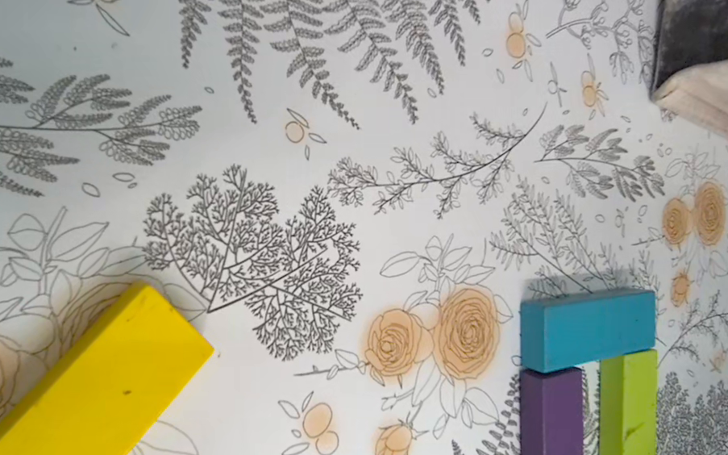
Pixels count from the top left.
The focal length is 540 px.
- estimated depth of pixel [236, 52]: 18.7 centimetres
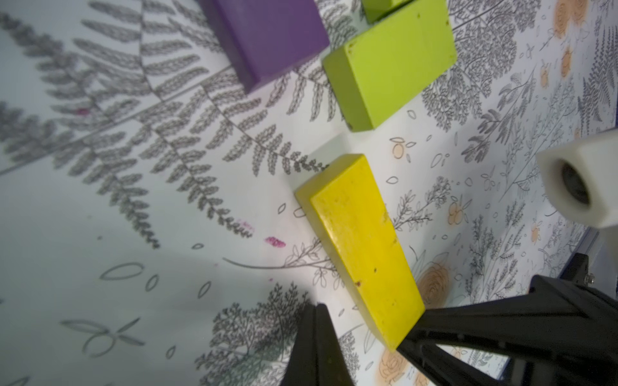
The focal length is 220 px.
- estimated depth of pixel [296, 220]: 8.8 centimetres
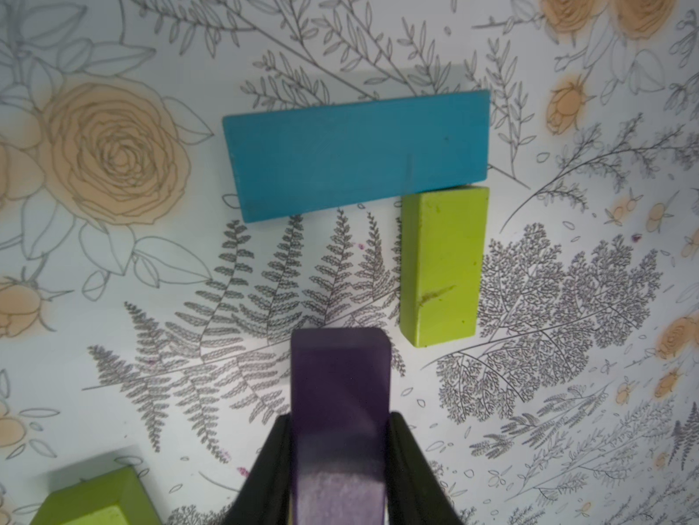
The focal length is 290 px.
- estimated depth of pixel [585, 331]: 18.0 centimetres
